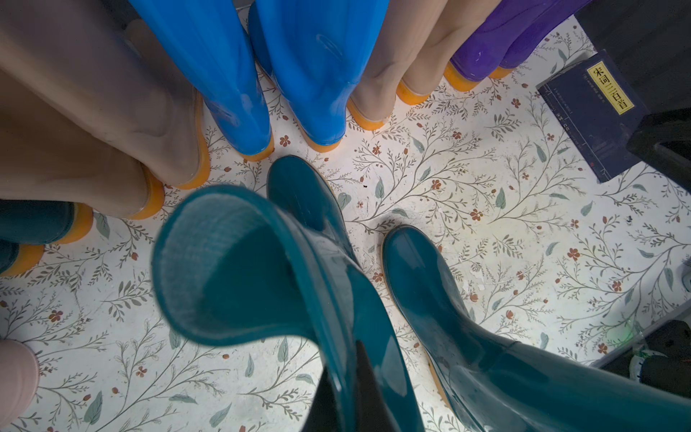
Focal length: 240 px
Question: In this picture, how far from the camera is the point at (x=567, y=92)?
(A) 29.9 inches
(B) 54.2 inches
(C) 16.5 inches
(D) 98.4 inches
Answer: C

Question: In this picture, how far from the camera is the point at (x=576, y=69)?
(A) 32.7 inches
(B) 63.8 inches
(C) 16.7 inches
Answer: C

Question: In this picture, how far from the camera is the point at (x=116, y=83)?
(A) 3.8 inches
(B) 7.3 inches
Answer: B

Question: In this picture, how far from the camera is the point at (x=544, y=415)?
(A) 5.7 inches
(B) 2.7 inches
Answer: A

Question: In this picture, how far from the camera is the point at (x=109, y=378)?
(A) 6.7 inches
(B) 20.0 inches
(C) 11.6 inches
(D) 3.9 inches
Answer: C

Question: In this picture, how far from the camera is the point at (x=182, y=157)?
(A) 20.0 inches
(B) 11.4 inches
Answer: B

